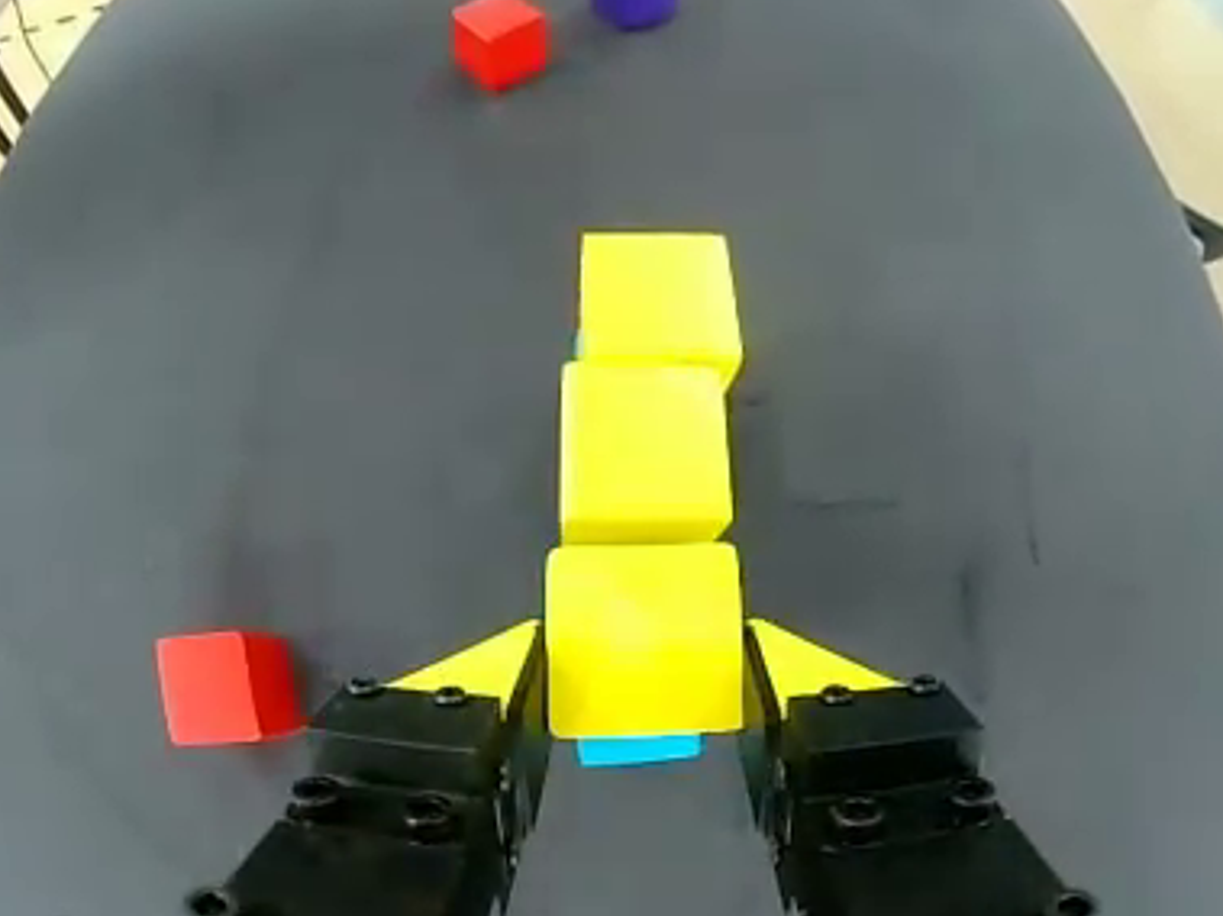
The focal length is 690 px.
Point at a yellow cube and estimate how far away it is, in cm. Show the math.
Location: (643, 617)
Edge pixels: (547, 643), (741, 635)
Size in pixels = √((741 - 547)² + (643 - 635)²) = 194 px
Actual size ≈ 3.1 cm
Depth = focal length · actual size / size in pixels = 690 · 3.1 / 194 = 11.0 cm
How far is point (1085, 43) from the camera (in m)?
0.36
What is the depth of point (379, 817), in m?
0.06
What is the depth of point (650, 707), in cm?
10.0
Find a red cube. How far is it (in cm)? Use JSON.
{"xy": [230, 695], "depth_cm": 13.5}
